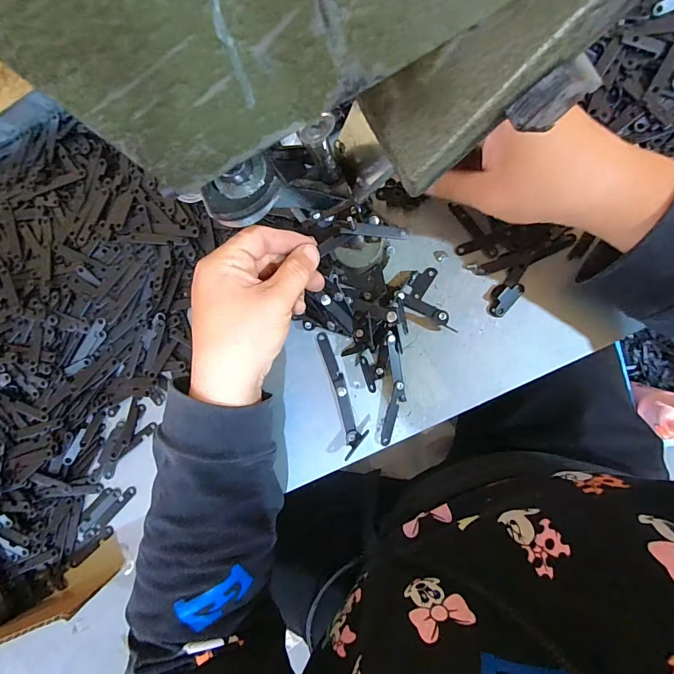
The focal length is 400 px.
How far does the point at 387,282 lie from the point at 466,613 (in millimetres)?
235

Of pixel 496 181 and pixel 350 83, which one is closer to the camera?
pixel 350 83

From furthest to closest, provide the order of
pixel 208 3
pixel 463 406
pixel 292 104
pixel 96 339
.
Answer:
1. pixel 96 339
2. pixel 463 406
3. pixel 292 104
4. pixel 208 3

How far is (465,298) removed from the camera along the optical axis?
0.310 meters

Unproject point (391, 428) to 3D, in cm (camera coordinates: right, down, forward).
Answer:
(4.3, 7.3, 31.2)

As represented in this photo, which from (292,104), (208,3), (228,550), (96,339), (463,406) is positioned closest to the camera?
(208,3)

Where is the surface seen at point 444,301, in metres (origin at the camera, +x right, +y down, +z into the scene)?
(0.085, -0.027, 0.312)

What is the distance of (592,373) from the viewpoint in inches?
18.11

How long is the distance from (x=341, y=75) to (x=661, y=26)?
0.342 m

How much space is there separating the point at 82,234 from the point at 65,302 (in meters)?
0.061

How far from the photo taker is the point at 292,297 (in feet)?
0.855

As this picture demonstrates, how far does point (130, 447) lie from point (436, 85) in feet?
1.159

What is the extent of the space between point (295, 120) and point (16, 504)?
0.420 m

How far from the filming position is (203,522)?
257 mm

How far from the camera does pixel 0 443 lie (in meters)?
0.351

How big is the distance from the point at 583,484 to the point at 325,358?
22.1 centimetres

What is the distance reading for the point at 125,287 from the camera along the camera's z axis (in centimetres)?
34.5

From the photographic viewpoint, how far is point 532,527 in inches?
10.65

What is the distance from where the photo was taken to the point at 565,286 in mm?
301

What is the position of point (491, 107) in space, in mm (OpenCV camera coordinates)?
(49, -73, 128)

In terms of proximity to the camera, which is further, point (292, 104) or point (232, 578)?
point (232, 578)

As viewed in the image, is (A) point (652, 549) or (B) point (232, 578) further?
(B) point (232, 578)

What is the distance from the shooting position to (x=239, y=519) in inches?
10.62
